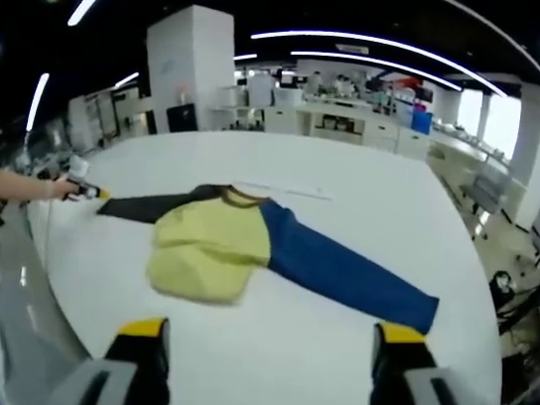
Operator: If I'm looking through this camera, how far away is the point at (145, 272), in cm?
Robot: 33.2 cm
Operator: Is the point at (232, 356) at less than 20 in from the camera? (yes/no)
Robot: yes
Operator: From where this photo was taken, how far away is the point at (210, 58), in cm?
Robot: 245.2 cm
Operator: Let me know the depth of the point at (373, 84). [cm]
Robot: 482.5 cm
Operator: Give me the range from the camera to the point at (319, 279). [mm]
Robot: 318 mm
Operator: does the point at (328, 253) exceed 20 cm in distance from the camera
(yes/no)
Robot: yes
